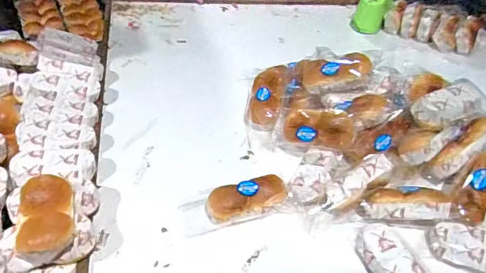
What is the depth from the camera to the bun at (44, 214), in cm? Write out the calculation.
Edge pixels: (44, 174), (44, 252)
True span across the view ≈ 11.9 cm
Span in the image = 252 - 174 = 78 px
Focal length ≈ 430 px
Distance = focal length × true span / span in the image = 430 × 11.9 / 78 = 65.6 cm
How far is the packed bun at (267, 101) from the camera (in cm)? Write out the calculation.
Edge pixels: (276, 65), (259, 129)
True span across the view ≈ 14.7 cm
Span in the image = √((276 - 259)² + (129 - 65)²) = 66 px
Distance = focal length × true span / span in the image = 430 × 14.7 / 66 = 95.8 cm
